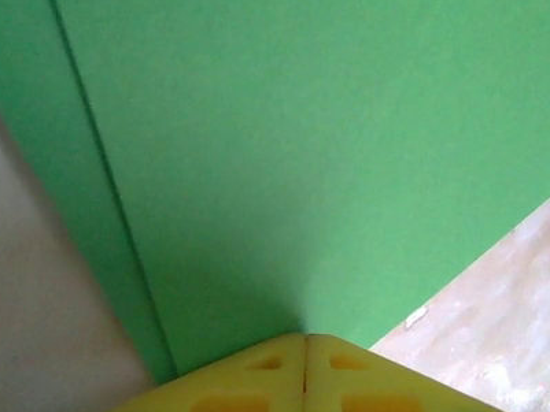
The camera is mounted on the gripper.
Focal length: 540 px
<question>Say the depth of point (x=288, y=348).</question>
<answer>From the lens, point (x=288, y=348) is about 0.087 m away.</answer>
<question>Which one is closer to the lens, point (x=423, y=169) or the paper @ (x=309, y=81), in this image?</question>
<answer>Depth-wise, of point (x=423, y=169) and the paper @ (x=309, y=81), the nearer is the paper @ (x=309, y=81).</answer>
<question>What's the depth of point (x=214, y=211) in this frame?</question>
<answer>The image puts point (x=214, y=211) at a depth of 0.074 m.</answer>
